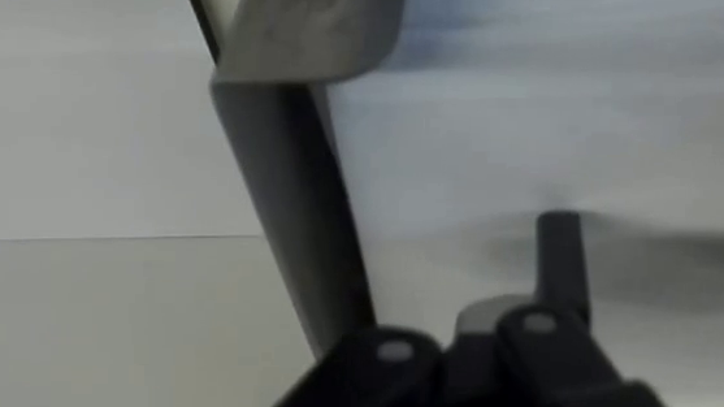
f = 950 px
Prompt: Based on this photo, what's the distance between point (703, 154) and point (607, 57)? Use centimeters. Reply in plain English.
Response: Going straight from point (703, 154) to point (607, 57) covers 2.4 cm.

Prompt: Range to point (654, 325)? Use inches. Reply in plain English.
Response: The distance from the camera to point (654, 325) is 7.0 in.

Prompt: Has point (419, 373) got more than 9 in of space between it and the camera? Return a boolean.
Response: false

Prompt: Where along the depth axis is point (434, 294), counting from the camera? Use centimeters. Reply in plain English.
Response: In camera coordinates, point (434, 294) has a depth of 17.6 cm.

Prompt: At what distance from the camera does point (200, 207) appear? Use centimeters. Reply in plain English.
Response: The camera is separated from point (200, 207) by 32.0 cm.

